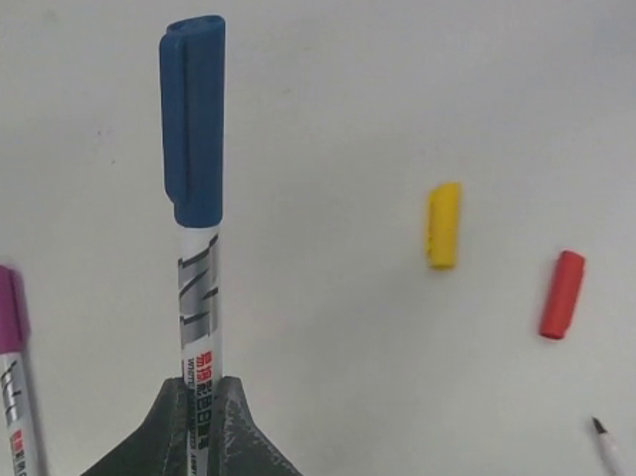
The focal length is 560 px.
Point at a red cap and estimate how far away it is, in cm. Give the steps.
Location: (569, 264)
Opposite edges: (551, 337), (574, 252)
Size in the image = √((574 − 551)² + (337 − 252)²) = 88 px
Actual size ≈ 4.3 cm
Distance from the camera = focal length × actual size / size in the image = 560 × 4.3 / 88 = 27.4 cm
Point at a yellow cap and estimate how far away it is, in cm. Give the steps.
Location: (444, 205)
Opposite edges: (440, 268), (445, 185)
Size in the image = √((445 − 440)² + (268 − 185)²) = 83 px
Actual size ≈ 4.1 cm
Distance from the camera = focal length × actual size / size in the image = 560 × 4.1 / 83 = 27.7 cm
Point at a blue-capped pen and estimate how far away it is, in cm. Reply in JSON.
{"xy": [193, 57], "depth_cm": 10.2}
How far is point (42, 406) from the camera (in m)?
0.244
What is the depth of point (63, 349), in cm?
24.9
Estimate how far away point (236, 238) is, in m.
0.263
